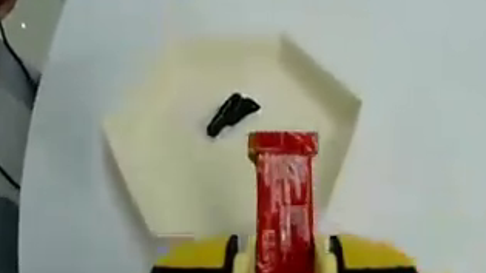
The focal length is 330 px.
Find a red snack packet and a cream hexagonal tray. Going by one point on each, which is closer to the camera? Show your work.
Red snack packet: at (281, 156), depth ≈ 15.8 cm
Cream hexagonal tray: at (189, 179), depth ≈ 24.7 cm
Comparison: 15.8 < 24.7
Closer to the camera: red snack packet
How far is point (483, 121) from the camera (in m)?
0.311
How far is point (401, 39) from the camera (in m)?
0.392
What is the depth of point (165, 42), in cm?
36.3
